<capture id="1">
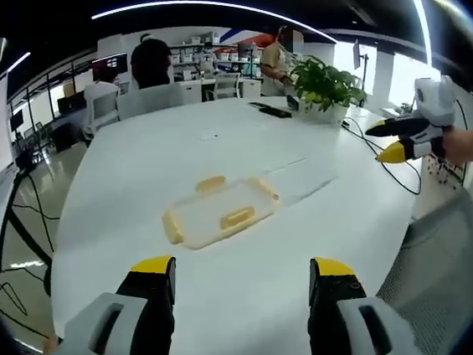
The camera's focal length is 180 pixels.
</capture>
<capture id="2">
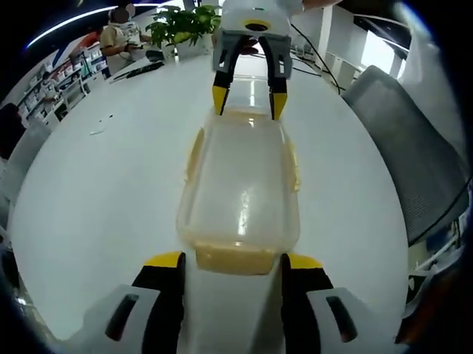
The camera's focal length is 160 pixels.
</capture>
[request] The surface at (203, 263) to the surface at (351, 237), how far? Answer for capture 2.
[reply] 6.0 inches
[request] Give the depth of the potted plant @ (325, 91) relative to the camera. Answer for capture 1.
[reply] 25.9 inches
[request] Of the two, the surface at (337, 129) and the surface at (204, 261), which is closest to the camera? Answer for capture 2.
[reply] The surface at (204, 261)
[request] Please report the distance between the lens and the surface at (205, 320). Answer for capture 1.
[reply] 6.1 inches
